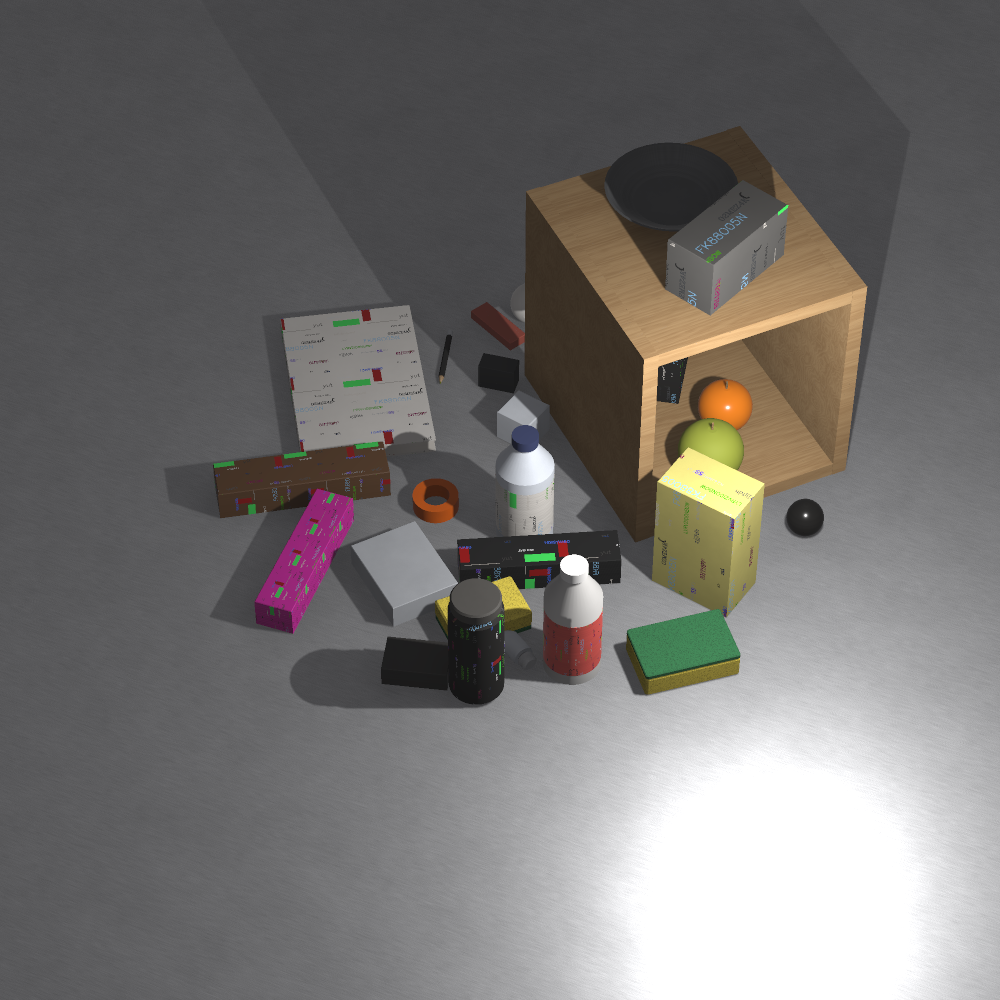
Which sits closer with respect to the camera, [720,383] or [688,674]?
[688,674]

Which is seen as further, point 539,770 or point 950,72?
point 950,72

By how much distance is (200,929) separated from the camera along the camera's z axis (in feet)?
10.204

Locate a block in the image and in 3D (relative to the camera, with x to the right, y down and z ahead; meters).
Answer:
(498,373), at (-0.002, -0.150, 3.617)

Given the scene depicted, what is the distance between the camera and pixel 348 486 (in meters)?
3.497

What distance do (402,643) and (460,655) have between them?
0.106 m

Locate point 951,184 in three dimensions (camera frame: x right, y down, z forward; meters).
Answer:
(0.575, -0.402, 3.890)

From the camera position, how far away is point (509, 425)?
11.666ft

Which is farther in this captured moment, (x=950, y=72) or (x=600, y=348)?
(x=950, y=72)

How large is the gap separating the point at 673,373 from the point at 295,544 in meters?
0.495

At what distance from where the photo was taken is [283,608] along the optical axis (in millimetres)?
3354

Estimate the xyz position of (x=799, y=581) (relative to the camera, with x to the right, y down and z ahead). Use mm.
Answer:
(336, 92, 3432)

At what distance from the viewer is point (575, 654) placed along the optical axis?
329.2 centimetres

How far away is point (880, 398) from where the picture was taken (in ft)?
11.906

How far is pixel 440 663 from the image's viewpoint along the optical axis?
3.315m

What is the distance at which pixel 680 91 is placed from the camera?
4.016m

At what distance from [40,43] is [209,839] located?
4.440 ft

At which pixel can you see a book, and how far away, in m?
(358, 381), 3.621 m

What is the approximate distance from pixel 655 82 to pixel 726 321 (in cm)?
81.3
